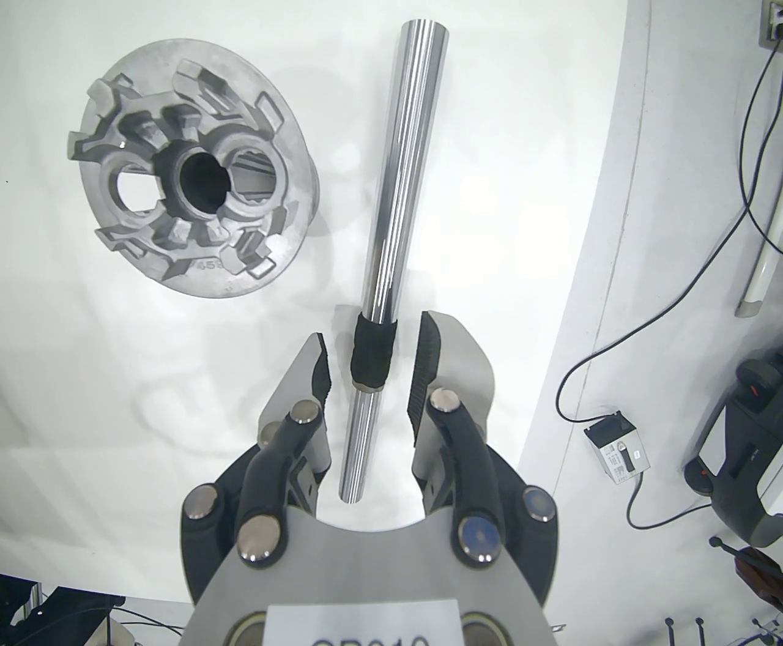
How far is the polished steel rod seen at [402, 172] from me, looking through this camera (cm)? 10.2
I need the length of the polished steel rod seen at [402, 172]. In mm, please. 221
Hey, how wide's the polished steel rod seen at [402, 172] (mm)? 16
